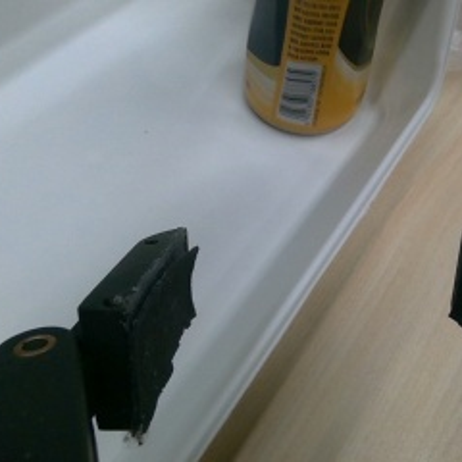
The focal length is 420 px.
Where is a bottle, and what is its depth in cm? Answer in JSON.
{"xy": [310, 39], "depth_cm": 15.9}
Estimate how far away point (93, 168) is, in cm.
18.5
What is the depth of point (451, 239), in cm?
18.3
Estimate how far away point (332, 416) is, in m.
0.142
